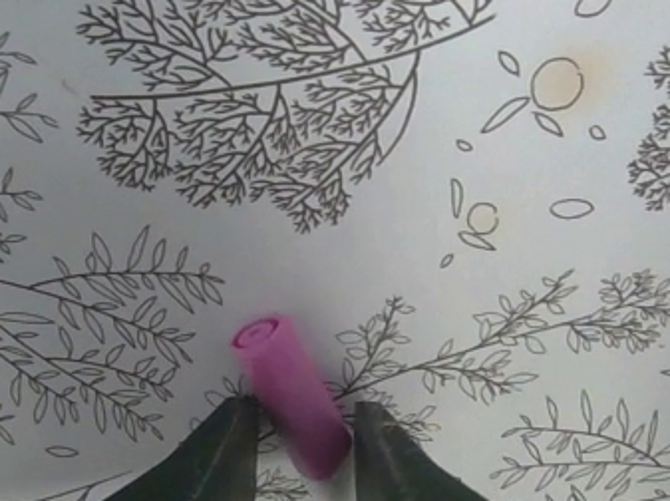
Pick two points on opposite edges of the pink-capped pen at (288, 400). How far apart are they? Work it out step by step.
Actual size: about 1.2 cm
Opposite edges: (268, 412), (325, 381)
Size in the image = sqrt((325 - 268)^2 + (412 - 381)^2) = 65 px
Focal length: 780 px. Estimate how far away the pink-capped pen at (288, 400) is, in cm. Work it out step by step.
Depth = focal length * actual size / size in the image = 780 * 1.2 / 65 = 14.4 cm
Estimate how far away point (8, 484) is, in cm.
15.3
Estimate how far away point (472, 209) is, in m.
0.139
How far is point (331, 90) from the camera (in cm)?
12.8
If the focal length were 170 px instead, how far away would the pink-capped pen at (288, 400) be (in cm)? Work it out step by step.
Depth = focal length * actual size / size in the image = 170 * 1.2 / 65 = 3.1 cm
